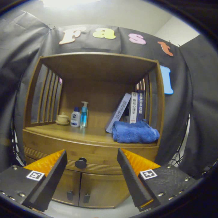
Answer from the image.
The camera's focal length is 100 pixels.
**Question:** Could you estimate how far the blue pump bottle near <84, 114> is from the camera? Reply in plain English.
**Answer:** From the viewpoint of this photo, the blue pump bottle near <84, 114> is 605 mm away.

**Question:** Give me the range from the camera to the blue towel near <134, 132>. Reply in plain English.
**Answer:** From where the picture was taken, the blue towel near <134, 132> is about 322 mm away.

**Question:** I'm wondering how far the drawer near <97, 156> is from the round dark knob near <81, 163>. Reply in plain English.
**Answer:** The Euclidean distance from the round dark knob near <81, 163> to the drawer near <97, 156> measures 63 mm.

